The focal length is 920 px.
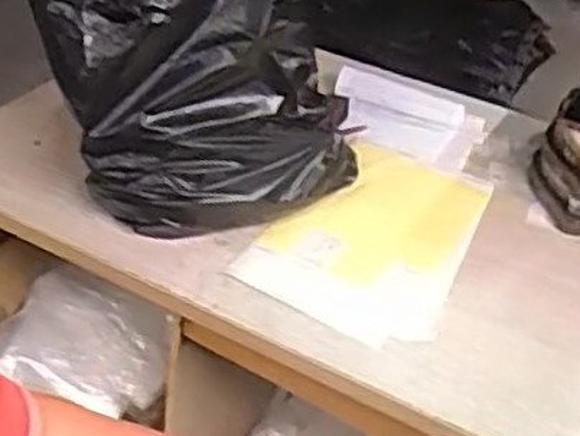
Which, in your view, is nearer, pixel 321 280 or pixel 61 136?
pixel 321 280

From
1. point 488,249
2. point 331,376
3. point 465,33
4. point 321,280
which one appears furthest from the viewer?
point 465,33

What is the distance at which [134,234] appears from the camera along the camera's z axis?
3.503ft

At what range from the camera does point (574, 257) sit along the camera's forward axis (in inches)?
45.22

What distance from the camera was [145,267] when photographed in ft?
3.30

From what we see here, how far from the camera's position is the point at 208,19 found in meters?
0.99

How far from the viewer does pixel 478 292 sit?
106.7 centimetres

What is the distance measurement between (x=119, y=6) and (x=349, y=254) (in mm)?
388

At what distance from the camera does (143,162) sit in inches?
39.61

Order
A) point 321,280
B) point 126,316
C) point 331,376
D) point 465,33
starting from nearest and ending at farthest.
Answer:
point 331,376, point 321,280, point 126,316, point 465,33

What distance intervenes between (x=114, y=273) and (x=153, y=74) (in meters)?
0.23

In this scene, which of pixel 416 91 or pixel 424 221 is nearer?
pixel 424 221

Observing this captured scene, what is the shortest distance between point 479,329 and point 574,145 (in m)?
0.28

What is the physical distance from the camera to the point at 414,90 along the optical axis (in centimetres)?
143.8

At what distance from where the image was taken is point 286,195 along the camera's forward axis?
1091mm

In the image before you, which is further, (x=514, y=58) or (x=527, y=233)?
(x=514, y=58)

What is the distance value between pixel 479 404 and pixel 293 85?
0.40m

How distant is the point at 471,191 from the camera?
3.947 feet

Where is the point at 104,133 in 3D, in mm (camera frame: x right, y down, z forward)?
(-208, -95, 1014)

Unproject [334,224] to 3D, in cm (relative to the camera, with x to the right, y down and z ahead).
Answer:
(5.3, 0.7, 111.7)

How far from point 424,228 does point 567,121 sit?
0.23m

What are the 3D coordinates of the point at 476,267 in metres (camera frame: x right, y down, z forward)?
(0.219, 0.058, 1.105)

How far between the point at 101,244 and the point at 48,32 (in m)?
0.25
